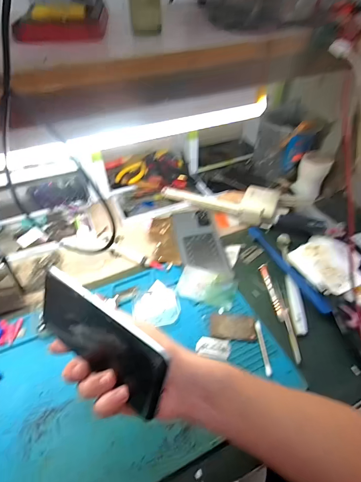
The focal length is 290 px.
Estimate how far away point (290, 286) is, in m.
0.450
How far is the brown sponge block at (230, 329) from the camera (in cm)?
40.0
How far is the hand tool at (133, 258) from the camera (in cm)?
48.4
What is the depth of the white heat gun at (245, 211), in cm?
56.1
